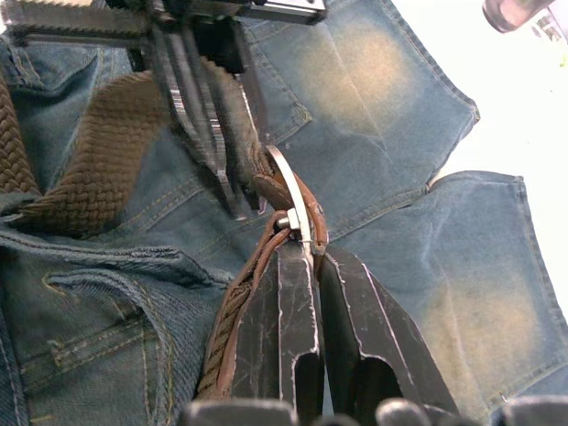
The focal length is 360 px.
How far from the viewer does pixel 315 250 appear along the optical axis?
0.299 ft

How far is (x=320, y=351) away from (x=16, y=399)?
6.43 inches

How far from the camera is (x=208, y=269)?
0.671 ft

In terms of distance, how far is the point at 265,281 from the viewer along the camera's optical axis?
0.076m

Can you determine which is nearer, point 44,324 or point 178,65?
point 178,65

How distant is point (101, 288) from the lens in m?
0.157

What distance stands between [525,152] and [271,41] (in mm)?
319

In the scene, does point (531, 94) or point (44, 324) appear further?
point (531, 94)

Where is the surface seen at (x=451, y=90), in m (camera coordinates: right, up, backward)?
(0.174, 0.128, -0.370)

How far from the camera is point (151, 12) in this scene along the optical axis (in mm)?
129

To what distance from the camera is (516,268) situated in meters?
0.330

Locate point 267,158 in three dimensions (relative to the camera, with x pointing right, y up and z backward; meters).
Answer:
(-0.006, 0.018, -0.122)

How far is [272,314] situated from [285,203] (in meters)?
0.046

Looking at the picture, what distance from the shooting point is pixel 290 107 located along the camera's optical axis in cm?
28.2

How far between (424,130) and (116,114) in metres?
0.264

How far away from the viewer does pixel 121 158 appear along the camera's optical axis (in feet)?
0.572

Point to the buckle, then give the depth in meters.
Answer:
[289,197], 0.106 meters

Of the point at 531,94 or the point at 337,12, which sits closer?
the point at 337,12
